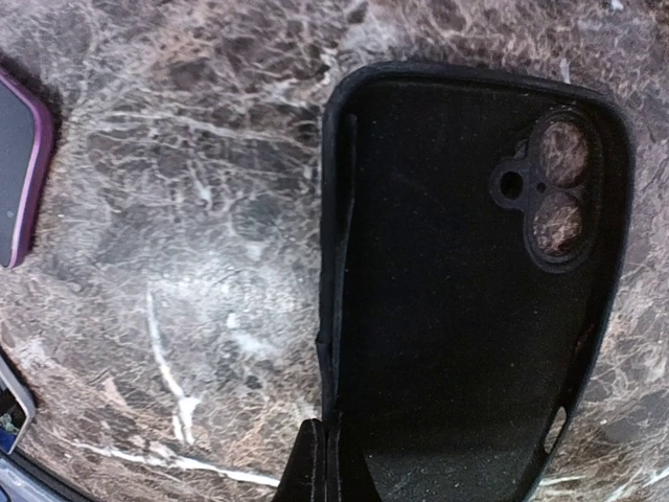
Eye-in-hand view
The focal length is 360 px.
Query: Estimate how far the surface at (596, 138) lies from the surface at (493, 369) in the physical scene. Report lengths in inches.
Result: 2.7 inches
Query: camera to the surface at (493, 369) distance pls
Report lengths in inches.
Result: 3.5 inches
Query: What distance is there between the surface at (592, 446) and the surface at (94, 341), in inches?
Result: 7.9 inches
